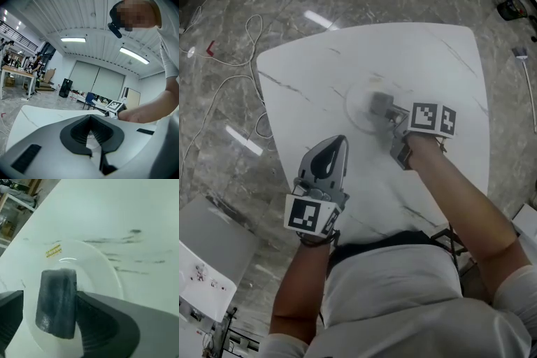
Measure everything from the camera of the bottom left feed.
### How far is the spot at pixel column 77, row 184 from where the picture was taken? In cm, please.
16.8 centimeters.

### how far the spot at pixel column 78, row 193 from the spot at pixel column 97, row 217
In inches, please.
3.1 inches.

